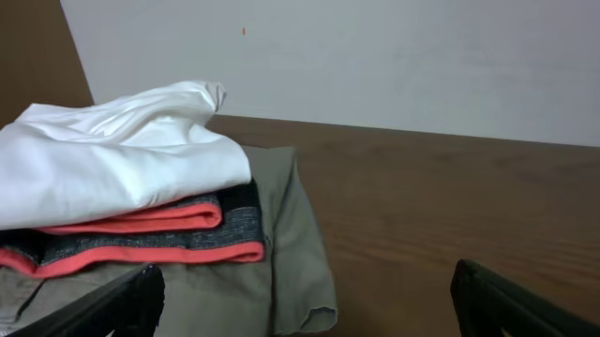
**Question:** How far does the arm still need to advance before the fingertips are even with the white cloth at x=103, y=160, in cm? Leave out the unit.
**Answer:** 12.2

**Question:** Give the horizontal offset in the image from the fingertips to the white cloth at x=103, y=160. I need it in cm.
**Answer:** left 13.9

